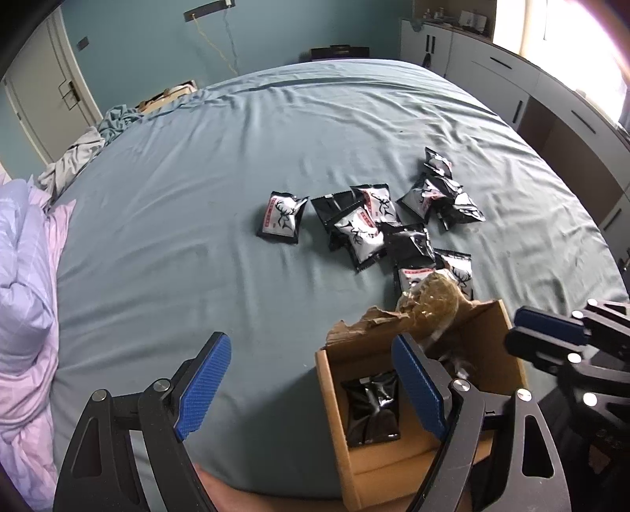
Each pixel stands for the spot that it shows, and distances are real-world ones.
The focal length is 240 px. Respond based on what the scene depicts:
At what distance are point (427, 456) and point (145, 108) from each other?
180.6cm

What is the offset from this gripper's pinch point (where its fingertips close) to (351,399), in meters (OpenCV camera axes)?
(0.035, 0.081, 0.062)

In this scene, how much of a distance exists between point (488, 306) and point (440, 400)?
163mm

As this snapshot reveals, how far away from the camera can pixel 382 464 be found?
16.7cm

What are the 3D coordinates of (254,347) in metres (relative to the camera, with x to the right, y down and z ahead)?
(-0.059, 0.079, 0.234)

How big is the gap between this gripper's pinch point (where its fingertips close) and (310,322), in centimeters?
11.4

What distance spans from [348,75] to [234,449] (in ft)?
3.000

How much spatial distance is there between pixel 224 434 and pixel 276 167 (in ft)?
1.233

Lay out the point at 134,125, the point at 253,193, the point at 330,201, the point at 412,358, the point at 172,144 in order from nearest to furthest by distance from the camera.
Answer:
1. the point at 412,358
2. the point at 330,201
3. the point at 253,193
4. the point at 172,144
5. the point at 134,125

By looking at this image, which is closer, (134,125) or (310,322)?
(310,322)

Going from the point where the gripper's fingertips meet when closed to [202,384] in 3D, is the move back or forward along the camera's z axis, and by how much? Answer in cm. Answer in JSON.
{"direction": "back", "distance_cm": 5.1}

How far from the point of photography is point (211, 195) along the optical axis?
0.350m

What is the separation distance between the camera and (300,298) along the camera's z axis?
0.842ft

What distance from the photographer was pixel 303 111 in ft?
1.534

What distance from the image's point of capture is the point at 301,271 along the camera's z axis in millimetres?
272

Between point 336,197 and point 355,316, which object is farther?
point 336,197

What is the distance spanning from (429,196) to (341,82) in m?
0.531

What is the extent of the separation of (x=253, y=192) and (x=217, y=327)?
8.04 inches

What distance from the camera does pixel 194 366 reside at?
82 millimetres

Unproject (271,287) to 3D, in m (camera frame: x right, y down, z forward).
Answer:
(-0.045, 0.020, 0.265)

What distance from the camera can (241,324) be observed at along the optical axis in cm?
24.6

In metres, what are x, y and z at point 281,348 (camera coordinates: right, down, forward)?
(-0.031, 0.079, 0.232)

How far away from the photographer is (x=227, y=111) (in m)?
0.517

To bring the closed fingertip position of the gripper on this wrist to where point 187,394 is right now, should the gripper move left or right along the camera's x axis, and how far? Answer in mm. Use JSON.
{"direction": "left", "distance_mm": 42}

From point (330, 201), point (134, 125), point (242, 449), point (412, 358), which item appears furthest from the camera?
point (134, 125)

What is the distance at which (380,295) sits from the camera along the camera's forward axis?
252 mm

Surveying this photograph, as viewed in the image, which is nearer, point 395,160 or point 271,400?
point 271,400
